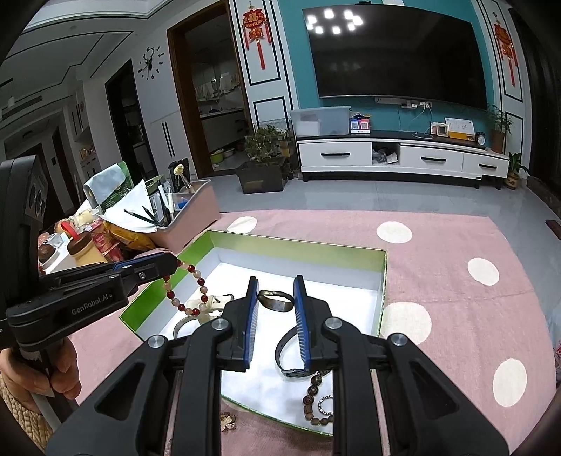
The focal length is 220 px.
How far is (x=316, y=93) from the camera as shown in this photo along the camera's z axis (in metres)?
1.65

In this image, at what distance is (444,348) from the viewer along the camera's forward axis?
165 millimetres

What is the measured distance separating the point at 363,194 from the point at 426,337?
142.8 cm

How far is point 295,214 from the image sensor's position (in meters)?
0.48

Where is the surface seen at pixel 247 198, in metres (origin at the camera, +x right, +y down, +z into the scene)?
(-0.252, -0.247, 1.790)

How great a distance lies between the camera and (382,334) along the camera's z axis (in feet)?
0.69

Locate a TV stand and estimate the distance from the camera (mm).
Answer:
(400, 154), 1427 mm

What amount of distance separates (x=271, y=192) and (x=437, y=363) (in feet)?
5.67

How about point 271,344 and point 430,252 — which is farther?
point 430,252

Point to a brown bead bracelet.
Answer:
(311, 392)

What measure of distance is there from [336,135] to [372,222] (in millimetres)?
1362

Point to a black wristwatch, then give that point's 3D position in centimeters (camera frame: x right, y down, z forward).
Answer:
(286, 345), at (1.0, 13.7, 22.5)

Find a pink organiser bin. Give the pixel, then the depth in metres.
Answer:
(196, 210), 0.471 metres

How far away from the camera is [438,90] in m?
1.17

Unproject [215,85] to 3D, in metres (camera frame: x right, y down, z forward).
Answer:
(-1.191, -2.733, 3.372)

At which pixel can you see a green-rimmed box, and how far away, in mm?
[301,247], 280 mm

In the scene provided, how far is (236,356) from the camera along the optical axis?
0.06 metres

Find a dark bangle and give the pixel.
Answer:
(275, 299)

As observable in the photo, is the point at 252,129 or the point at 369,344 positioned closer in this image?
the point at 369,344

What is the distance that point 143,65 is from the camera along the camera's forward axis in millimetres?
1850

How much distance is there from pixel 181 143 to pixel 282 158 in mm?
1488

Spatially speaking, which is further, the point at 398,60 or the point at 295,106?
the point at 295,106

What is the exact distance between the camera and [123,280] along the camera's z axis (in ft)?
0.35
